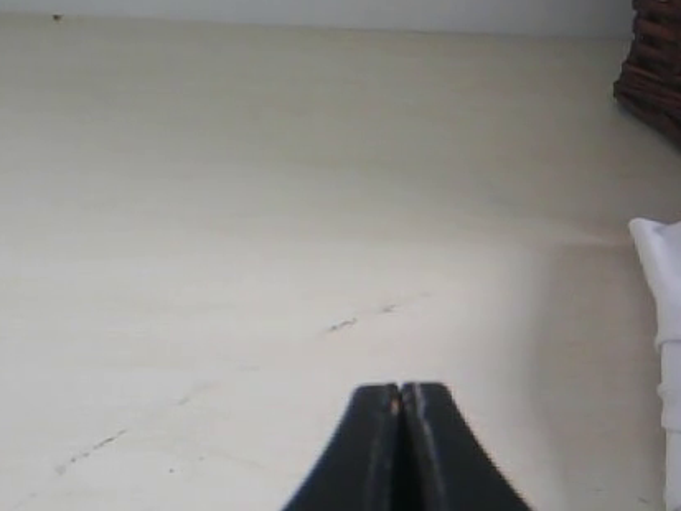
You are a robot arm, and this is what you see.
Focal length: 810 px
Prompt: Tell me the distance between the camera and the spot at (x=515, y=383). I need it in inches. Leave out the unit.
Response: 14.1

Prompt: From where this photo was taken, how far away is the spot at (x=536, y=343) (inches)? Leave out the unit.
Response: 14.9

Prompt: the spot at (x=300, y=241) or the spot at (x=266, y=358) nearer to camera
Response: spot at (x=266, y=358)

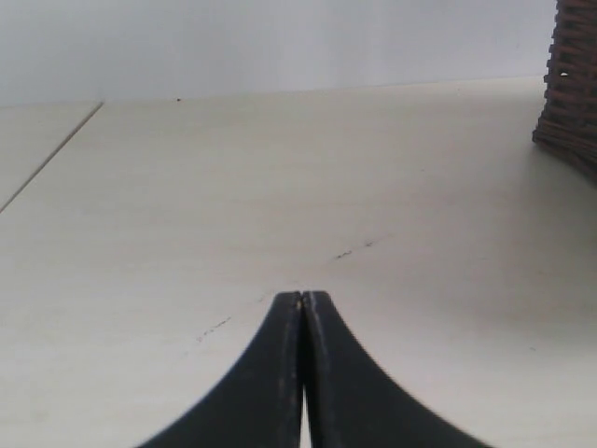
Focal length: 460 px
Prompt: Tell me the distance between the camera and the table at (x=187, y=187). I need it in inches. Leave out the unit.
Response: 18.6

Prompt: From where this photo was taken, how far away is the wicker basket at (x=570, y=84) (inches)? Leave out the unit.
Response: 16.2

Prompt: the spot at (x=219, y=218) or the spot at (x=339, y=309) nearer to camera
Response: spot at (x=339, y=309)

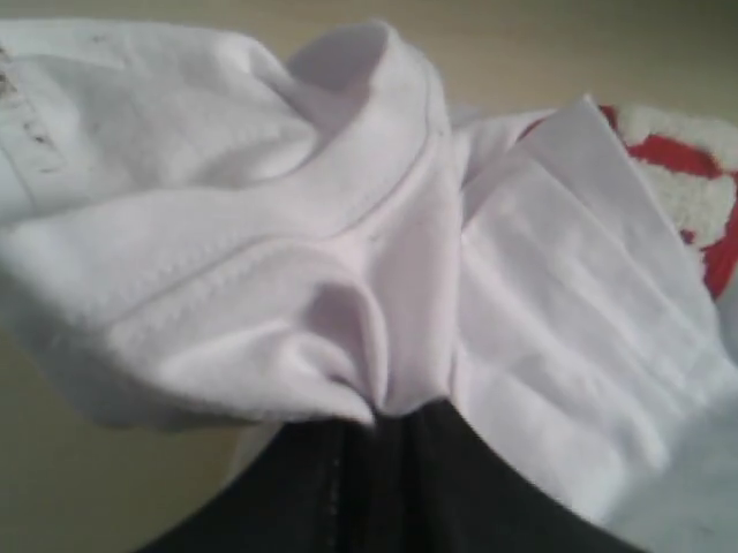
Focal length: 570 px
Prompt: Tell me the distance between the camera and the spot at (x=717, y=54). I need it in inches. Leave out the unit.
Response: 10.9

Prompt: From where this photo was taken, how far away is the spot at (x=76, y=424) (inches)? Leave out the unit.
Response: 7.6

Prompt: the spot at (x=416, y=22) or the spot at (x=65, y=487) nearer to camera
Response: spot at (x=65, y=487)

